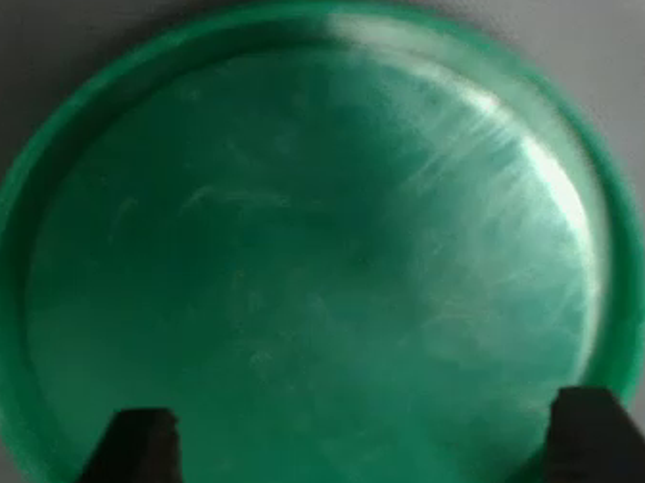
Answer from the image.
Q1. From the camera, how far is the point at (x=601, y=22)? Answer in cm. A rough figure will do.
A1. Around 15 centimeters

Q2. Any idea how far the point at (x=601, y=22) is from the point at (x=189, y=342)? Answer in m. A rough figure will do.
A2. Around 0.07 meters

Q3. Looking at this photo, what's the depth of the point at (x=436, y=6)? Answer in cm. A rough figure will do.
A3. Around 15 centimeters

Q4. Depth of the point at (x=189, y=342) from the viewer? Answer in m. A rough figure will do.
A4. Around 0.16 meters

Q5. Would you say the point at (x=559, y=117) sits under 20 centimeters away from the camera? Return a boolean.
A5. True

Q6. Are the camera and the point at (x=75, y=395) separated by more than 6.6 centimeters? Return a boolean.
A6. True

